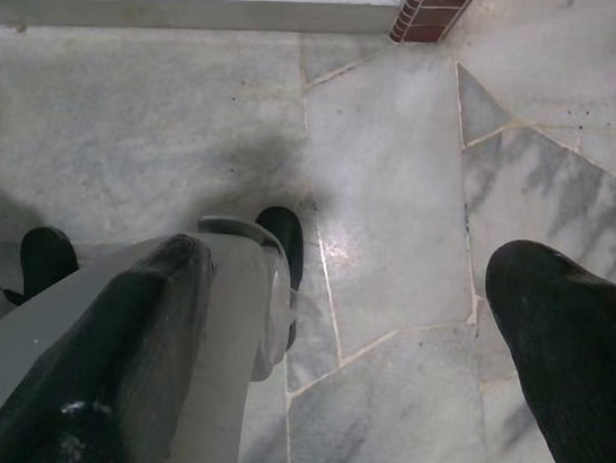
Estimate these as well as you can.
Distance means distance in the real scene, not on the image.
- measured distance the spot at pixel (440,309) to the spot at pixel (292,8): 17.0 in
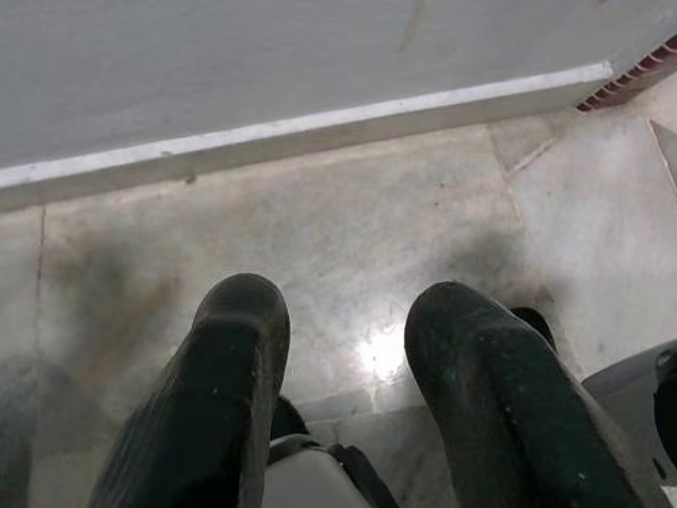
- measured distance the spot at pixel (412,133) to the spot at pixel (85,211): 15.8 in
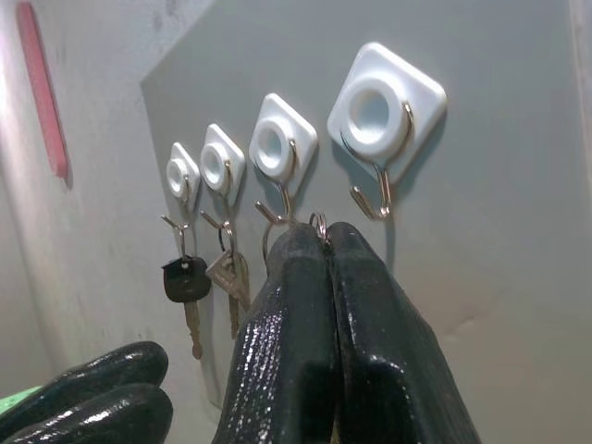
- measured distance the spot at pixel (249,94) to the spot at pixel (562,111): 5.6 in
